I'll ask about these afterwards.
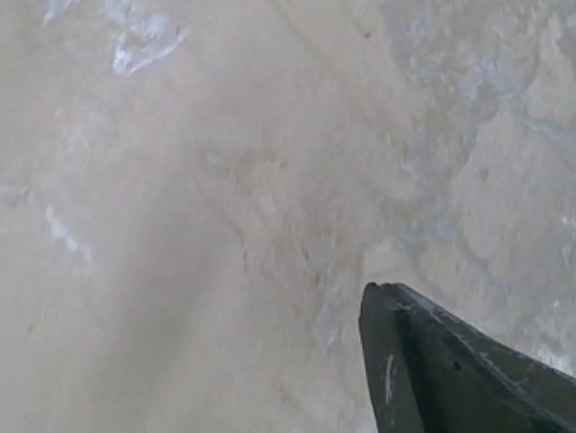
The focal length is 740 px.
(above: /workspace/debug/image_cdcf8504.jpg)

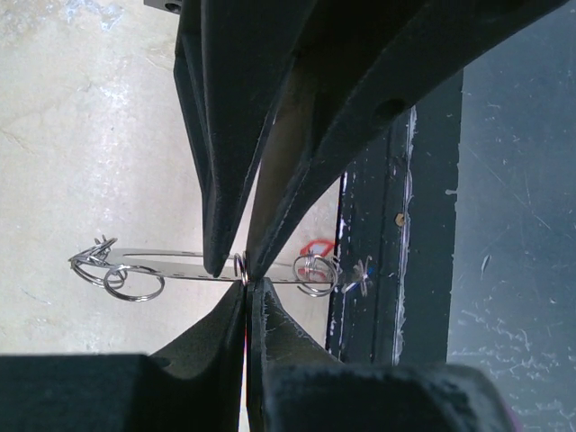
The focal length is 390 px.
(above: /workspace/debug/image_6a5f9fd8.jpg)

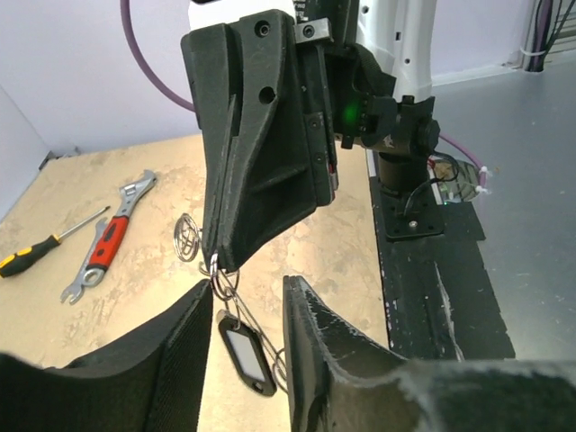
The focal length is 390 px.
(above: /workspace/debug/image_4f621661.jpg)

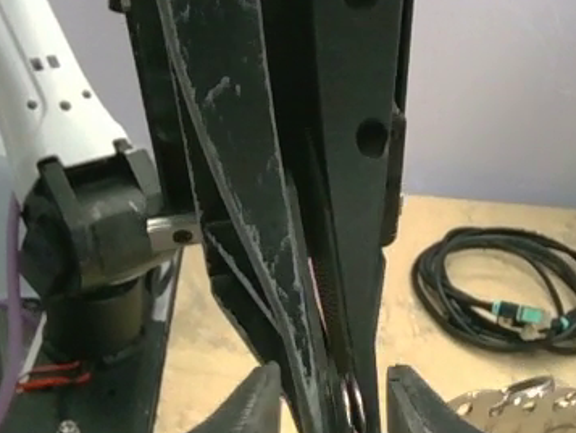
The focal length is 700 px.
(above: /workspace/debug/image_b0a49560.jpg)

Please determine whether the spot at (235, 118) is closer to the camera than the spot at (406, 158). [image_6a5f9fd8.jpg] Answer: yes
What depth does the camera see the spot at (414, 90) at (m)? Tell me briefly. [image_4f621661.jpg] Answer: Depth: 0.413 m.
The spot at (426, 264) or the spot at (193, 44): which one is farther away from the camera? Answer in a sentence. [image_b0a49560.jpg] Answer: The spot at (426, 264) is further away.
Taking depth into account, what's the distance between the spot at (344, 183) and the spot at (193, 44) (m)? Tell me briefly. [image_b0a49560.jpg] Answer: Just about 0.045 m.
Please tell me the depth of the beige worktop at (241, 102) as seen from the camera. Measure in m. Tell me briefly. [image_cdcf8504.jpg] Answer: 0.279 m or so.
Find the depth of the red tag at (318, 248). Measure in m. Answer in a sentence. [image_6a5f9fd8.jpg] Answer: It's 0.368 m away.
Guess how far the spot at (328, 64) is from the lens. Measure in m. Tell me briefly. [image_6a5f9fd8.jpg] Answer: Depth: 0.095 m.
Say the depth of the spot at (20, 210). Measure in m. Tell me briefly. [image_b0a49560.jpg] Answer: Estimated at 0.437 m.
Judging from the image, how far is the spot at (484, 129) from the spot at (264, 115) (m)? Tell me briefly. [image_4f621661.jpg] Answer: Looks like 0.535 m.
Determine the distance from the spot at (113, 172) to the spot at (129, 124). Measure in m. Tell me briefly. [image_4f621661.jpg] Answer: Straight line: 0.144 m.
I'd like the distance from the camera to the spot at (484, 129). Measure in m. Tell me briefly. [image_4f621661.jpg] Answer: 0.597 m or so.
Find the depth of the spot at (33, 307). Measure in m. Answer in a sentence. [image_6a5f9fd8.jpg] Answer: It's 0.338 m away.
